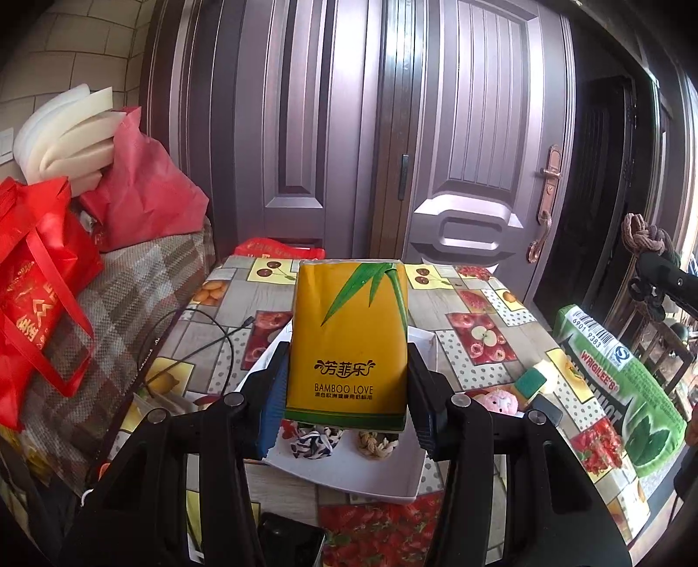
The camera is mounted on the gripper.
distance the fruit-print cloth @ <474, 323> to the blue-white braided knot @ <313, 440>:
17.4 in
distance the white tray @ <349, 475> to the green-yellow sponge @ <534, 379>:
13.5 in
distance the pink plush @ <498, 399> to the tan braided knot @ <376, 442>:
7.6 in
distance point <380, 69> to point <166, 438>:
36.0 in
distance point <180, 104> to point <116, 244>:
18.4 in
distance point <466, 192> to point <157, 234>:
39.6 in
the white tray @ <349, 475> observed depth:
10.4 in
